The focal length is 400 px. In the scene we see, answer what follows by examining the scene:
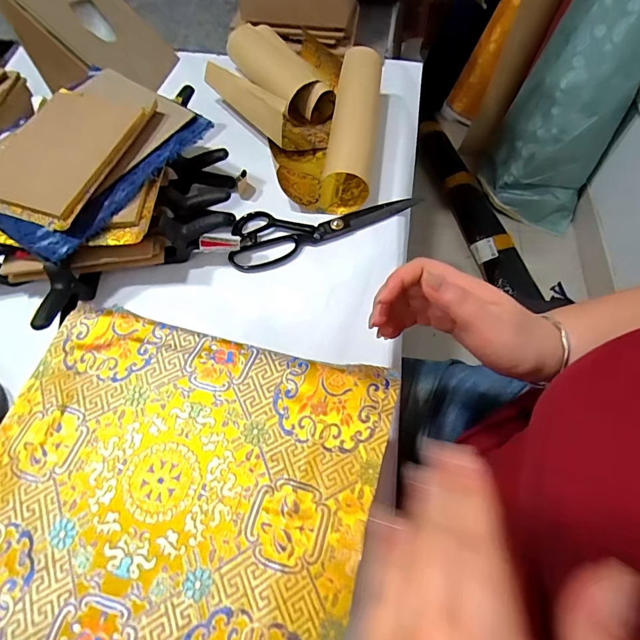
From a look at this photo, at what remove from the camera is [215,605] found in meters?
0.196

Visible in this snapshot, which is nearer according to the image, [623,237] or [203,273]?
[203,273]

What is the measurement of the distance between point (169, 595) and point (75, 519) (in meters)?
0.066

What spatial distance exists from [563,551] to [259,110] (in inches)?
21.94

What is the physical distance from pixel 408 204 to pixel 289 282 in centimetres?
18.1

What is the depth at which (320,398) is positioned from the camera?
0.808 ft

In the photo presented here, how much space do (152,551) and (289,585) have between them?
0.073m

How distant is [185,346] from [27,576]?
0.463ft

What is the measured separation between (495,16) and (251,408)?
156.7 cm

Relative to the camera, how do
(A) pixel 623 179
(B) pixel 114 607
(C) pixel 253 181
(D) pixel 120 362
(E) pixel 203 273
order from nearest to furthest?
(B) pixel 114 607 < (D) pixel 120 362 < (E) pixel 203 273 < (C) pixel 253 181 < (A) pixel 623 179

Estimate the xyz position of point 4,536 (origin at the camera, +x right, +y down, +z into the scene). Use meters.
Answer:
(-0.166, 0.114, 0.212)

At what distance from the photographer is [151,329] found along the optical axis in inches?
10.72

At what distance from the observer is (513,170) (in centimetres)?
127.6

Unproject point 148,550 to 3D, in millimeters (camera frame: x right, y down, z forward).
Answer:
(-89, 119, 208)

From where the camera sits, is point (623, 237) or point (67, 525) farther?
point (623, 237)

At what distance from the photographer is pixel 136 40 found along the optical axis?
0.645 metres

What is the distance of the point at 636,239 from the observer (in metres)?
1.348

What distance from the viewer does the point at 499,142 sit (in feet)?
4.278

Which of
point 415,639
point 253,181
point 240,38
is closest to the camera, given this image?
point 415,639

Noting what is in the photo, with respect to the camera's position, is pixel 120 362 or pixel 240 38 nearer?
pixel 120 362

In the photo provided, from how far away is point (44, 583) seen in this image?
7.94 inches

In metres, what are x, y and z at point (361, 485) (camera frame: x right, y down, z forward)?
(0.023, 0.093, 0.226)

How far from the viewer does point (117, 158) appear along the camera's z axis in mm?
452
